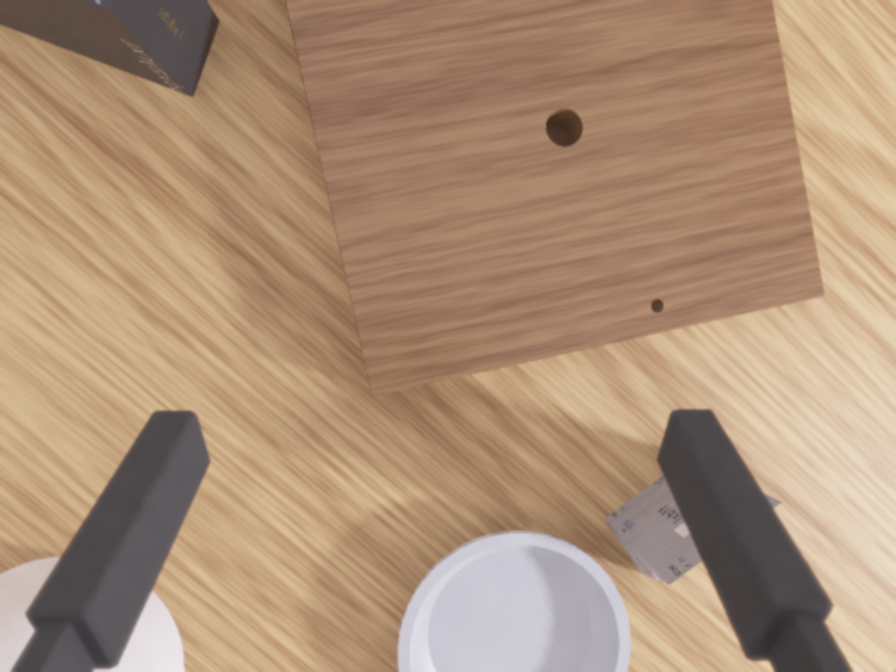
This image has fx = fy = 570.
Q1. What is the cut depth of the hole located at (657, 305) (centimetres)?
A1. 0.4 cm.

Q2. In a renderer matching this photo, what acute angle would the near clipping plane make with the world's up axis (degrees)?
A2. 85°.

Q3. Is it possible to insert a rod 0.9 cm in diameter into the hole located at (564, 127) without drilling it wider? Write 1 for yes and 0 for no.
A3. 1

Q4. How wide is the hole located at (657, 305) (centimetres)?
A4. 0.6 cm.

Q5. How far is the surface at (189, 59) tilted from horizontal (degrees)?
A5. 90°.

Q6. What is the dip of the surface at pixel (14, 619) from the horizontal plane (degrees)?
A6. 85°.

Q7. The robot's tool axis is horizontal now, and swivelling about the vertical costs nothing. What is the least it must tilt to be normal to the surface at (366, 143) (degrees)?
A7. 90°.

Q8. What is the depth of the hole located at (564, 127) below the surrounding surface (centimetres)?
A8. 1.9 cm.

